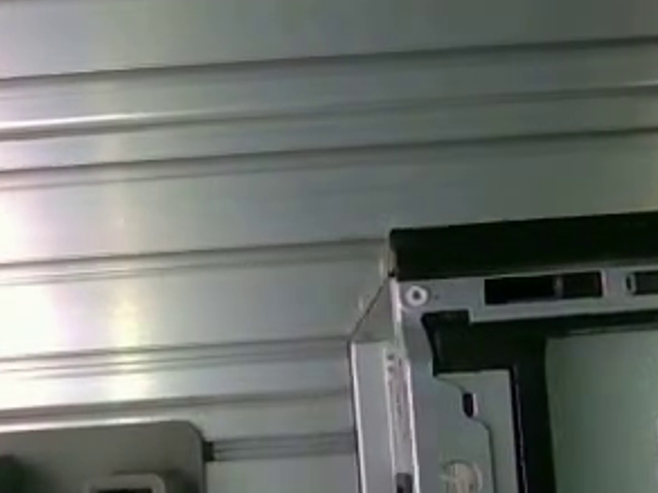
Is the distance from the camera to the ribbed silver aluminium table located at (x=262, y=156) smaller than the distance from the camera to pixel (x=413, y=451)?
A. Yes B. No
B.

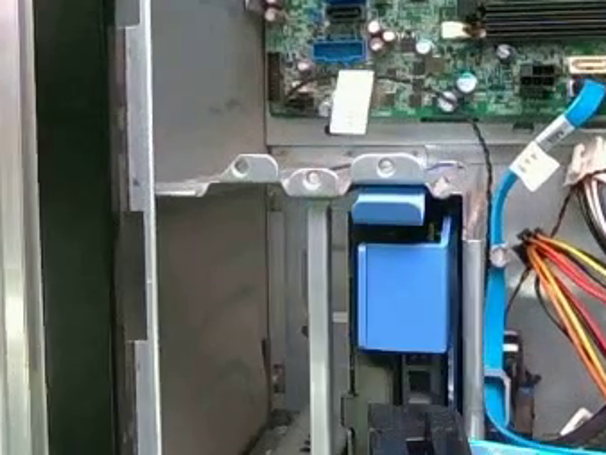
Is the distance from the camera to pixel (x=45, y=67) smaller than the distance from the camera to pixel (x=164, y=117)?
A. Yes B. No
A.

